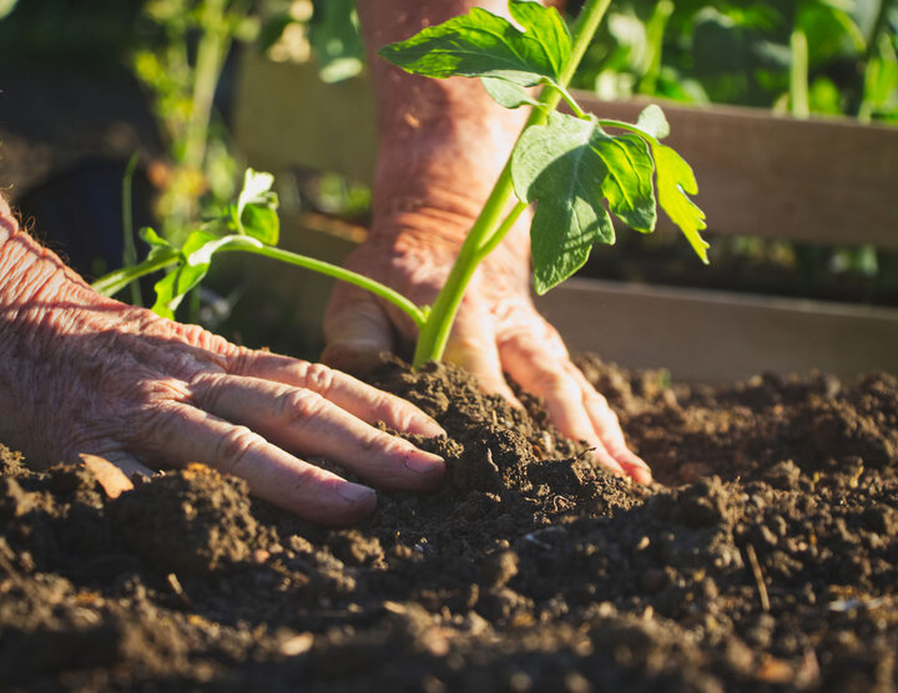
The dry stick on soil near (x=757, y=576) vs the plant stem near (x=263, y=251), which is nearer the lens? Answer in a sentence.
Between the plant stem near (x=263, y=251) and the dry stick on soil near (x=757, y=576), the nearer to the camera turns out to be the dry stick on soil.
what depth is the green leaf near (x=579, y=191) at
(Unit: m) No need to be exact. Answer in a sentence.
Seen from the camera, the green leaf near (x=579, y=191) lies at a depth of 0.45 meters.
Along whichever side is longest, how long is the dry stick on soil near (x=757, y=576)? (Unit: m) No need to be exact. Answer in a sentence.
From one end to the other, the dry stick on soil near (x=757, y=576) is roughly 0.02 meters.
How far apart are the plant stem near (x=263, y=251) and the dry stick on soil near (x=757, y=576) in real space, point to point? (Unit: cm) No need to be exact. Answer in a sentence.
The actual distance between the plant stem near (x=263, y=251) and the dry stick on soil near (x=757, y=576) is close to 22 centimeters.
